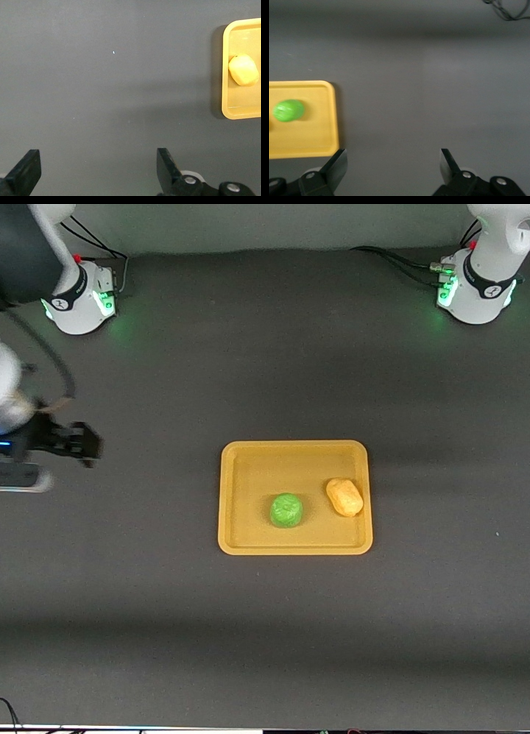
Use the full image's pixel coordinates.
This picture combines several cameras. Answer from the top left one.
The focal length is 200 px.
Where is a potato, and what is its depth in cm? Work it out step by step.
Position in the image: (243, 69)
Opposite edges: (237, 55), (250, 85)
Span in pixels = sqrt((250 - 237)^2 + (85 - 55)^2) = 33 px
Physical span ≈ 8.6 cm
Depth = focal length * physical span / span in pixels = 200 * 8.6 / 33 = 52.1 cm
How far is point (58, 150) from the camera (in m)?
0.607
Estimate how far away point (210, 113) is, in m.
0.576
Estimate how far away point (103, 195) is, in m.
0.641
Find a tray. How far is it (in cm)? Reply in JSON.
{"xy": [228, 70], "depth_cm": 54.2}
